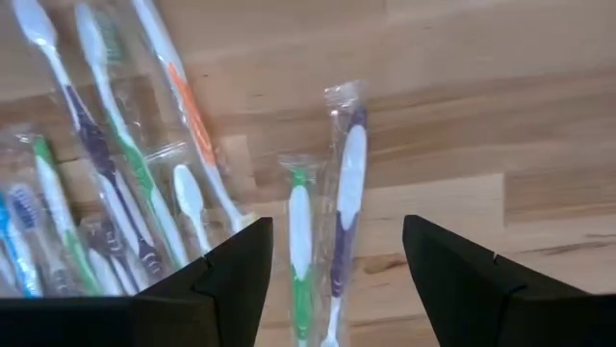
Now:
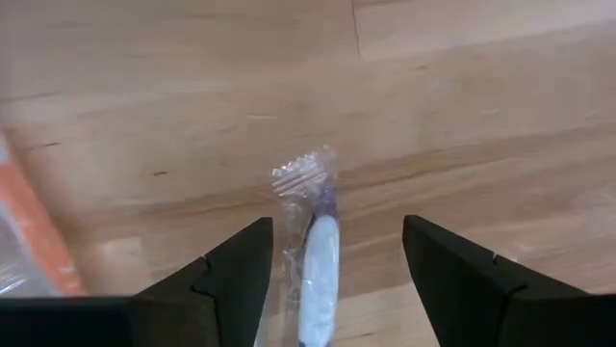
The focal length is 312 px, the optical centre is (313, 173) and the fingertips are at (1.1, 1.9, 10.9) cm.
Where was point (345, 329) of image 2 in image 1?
[369, 212]
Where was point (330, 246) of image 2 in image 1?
[361, 145]
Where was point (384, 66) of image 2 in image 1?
[402, 27]
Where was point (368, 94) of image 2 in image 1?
[390, 46]
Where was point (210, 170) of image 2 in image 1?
[289, 94]
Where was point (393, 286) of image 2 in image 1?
[407, 184]
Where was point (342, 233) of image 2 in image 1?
[370, 139]
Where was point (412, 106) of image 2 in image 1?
[422, 54]
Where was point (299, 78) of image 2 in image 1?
[345, 35]
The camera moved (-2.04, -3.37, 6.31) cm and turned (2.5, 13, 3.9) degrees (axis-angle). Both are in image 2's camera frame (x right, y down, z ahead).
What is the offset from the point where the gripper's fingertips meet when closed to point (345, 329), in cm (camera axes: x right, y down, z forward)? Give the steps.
Match in image 1: (369, 212)
Lens distortion: small
Without the rotation = (369, 212) rotated by (-2.5, -13, -3.9) degrees = (301, 224)
Disparity in y = 224 - 329 = -105 px
Pixels from centre = 224 - 173 = 51 px
Depth = (focal length * move down - pixels from centre * move ahead) / disparity = (312 * (-3.37) - 51 * 6.31) / (-105) = (-1051.44 - 321.81) / (-105) = -1373.25 / (-105) = 13.1 cm
Right of the camera = (x - centre x) * depth / focal length = (345 - 313) * 13.1 / 312 = 1.3 cm
Down from the camera = (y - centre y) * depth / focal length = (329 - 173) * 13.1 / 312 = 6.5 cm
Offset = (right, down, depth) - fingertips = (1.3, 6.5, 13.1) - (1.1, 1.9, 10.9) = (0.2, 4.6, 2.2) cm
Between the fingers? no
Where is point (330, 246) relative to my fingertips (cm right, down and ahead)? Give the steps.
Match in image 1: (361, 145)
Lens distortion: small
Without the rotation = (361, 145) rotated by (-2.5, -13, -3.9) degrees = (288, 158)
Disparity in y = 158 - 246 = -88 px
Pixels from centre = 158 - 173 = -15 px
Depth = (focal length * move down - pixels from centre * move ahead) / disparity = (312 * (-3.37) - (-15) * 6.31) / (-88) = (-1051.44 - (-94.65)) / (-88) = -956.79 / (-88) = 10.9 cm
Right of the camera = (x - centre x) * depth / focal length = (330 - 313) * 10.9 / 312 = 0.6 cm
Down from the camera = (y - centre y) * depth / focal length = (246 - 173) * 10.9 / 312 = 2.6 cm
Offset = (right, down, depth) - fingertips = (0.6, 2.6, 10.9) - (1.1, 1.9, 10.9) = (-0.5, 0.7, 0.0) cm
Between the fingers? yes
